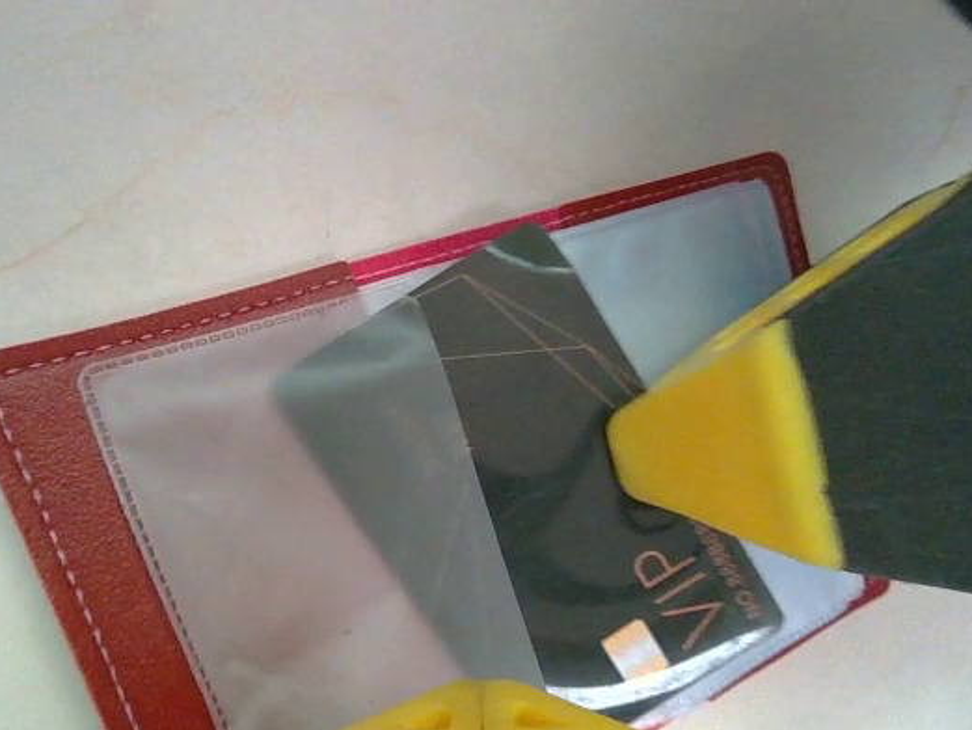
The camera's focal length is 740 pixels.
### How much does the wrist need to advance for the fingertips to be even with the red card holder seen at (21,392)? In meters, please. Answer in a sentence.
Ignoring sideways offset, the red card holder seen at (21,392) is ahead of the fingertips along the gripper's pointing direction by 0.027 m.

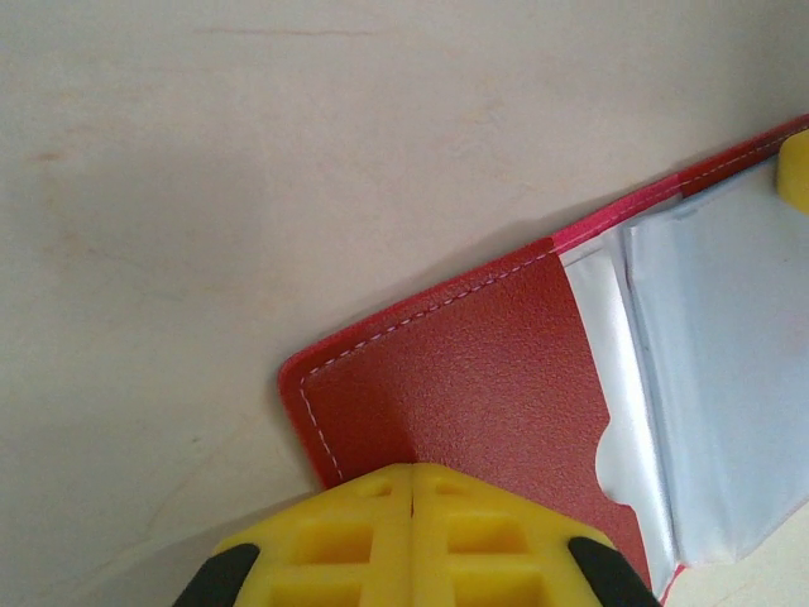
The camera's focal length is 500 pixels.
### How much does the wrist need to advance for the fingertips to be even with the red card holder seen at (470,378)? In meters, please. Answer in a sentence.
Ignoring sideways offset, the red card holder seen at (470,378) is ahead of the fingertips along the gripper's pointing direction by 0.009 m.

